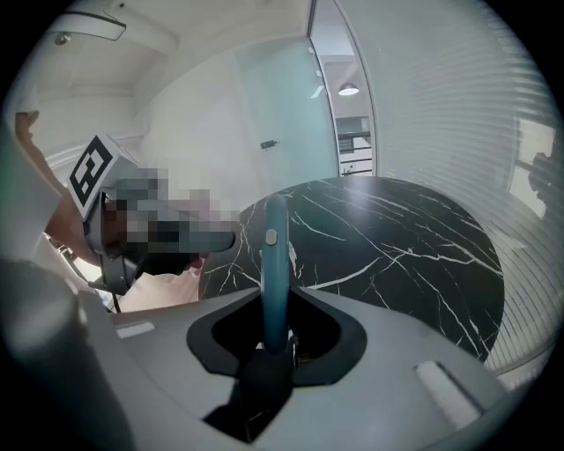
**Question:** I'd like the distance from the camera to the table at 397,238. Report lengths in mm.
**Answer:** around 222 mm

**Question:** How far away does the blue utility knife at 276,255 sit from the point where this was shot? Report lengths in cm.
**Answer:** around 8.8 cm

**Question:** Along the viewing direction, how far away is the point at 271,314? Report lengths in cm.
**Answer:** around 7.9 cm

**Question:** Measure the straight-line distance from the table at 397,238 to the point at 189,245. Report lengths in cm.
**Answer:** around 34.0 cm

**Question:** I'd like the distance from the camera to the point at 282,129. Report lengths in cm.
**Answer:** around 145.1 cm

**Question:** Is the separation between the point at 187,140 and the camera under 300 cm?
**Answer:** yes

